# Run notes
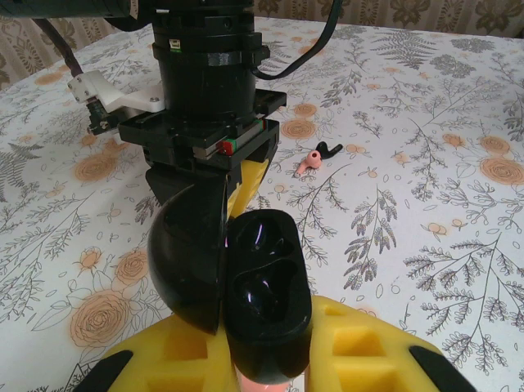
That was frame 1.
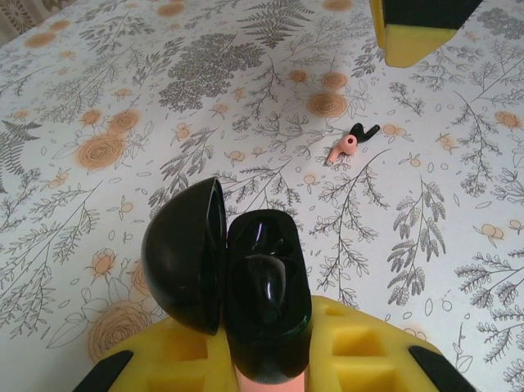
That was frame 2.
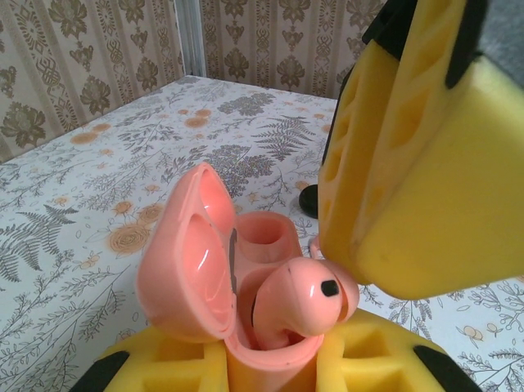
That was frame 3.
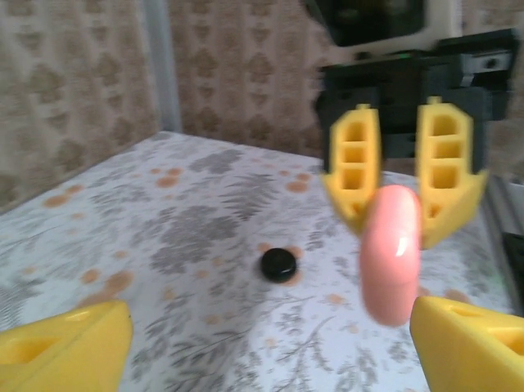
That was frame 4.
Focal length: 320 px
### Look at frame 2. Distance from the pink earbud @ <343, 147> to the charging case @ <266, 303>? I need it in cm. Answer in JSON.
{"result_cm": 21.7}

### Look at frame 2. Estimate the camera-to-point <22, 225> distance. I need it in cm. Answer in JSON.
{"result_cm": 25.1}

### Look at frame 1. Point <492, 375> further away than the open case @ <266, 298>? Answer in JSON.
{"result": true}

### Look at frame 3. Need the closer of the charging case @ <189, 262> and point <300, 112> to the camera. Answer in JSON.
{"result": "charging case @ <189, 262>"}

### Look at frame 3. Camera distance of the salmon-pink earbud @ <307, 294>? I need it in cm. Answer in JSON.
{"result_cm": 5.9}

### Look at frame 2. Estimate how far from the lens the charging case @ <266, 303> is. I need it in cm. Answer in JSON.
{"result_cm": 6.5}

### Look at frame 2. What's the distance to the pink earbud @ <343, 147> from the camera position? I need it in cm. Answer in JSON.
{"result_cm": 26.2}

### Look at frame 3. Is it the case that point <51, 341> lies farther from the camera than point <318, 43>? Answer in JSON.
{"result": false}

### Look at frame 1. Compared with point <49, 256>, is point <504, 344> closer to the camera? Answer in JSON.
{"result": true}

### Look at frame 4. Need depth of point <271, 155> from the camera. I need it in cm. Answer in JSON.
{"result_cm": 69.2}

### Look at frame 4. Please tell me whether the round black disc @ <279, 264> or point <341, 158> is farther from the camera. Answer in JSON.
{"result": "round black disc @ <279, 264>"}

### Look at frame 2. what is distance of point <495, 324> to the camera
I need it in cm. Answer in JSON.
{"result_cm": 18.7}

